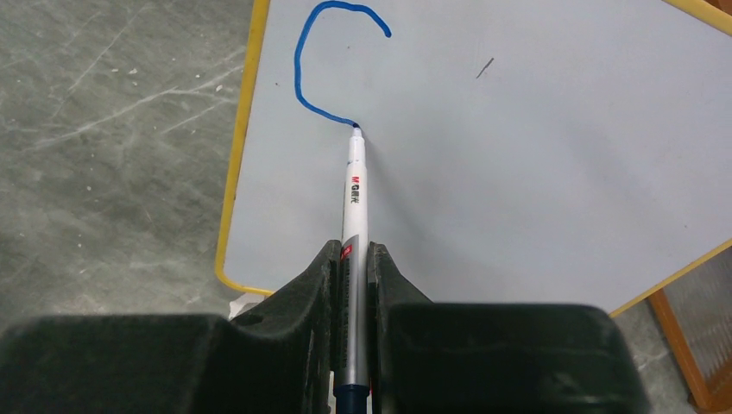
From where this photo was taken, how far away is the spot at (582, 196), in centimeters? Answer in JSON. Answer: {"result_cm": 23.6}
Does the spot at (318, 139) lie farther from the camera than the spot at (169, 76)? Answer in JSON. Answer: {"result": false}
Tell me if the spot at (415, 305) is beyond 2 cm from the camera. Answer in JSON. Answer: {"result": true}
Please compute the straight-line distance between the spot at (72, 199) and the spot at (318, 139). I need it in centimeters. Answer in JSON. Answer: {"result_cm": 22.5}
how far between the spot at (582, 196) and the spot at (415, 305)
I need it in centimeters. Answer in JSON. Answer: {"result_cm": 23.8}
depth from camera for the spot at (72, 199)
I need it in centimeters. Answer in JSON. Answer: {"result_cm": 28.9}
